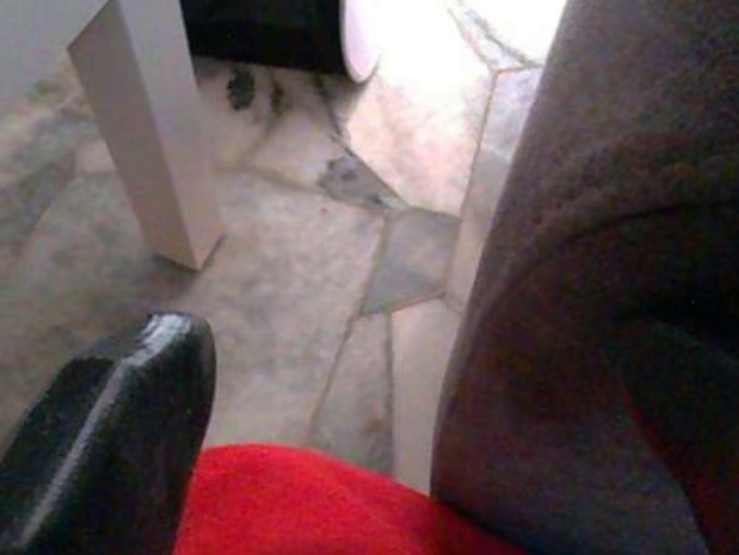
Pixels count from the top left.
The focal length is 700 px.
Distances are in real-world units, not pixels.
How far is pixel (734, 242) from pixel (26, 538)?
0.082 m

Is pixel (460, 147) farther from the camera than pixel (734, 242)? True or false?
True

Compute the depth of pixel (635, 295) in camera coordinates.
0.099 m

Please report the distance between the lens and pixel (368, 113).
0.755 m

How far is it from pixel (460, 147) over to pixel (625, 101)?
0.659 m

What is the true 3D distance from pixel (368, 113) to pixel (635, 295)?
0.682 m

